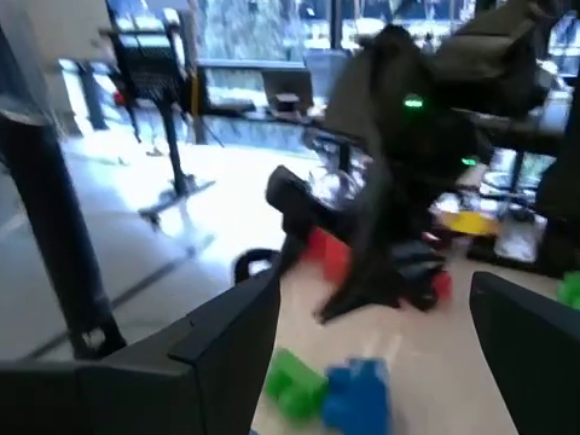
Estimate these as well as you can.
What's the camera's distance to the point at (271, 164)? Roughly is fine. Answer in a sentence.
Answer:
The range from the camera to the point at (271, 164) is 369 cm.
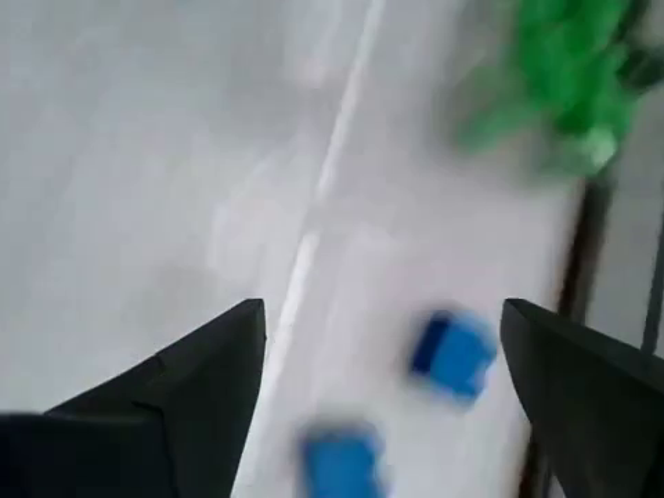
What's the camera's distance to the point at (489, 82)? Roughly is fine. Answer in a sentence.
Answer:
The range from the camera to the point at (489, 82) is 42 cm.
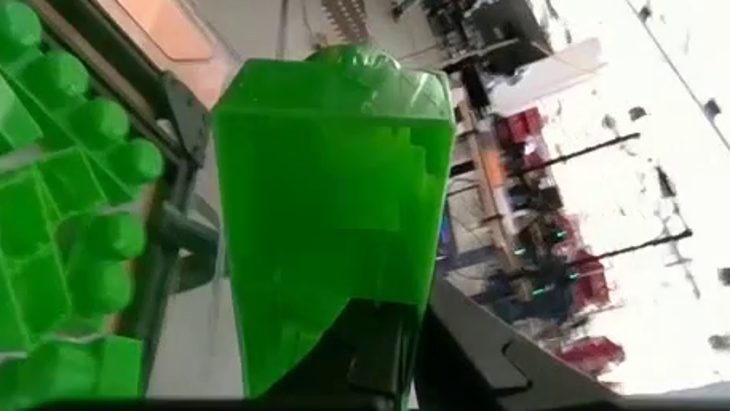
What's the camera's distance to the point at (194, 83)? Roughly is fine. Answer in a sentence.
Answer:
The range from the camera to the point at (194, 83) is 44 cm.
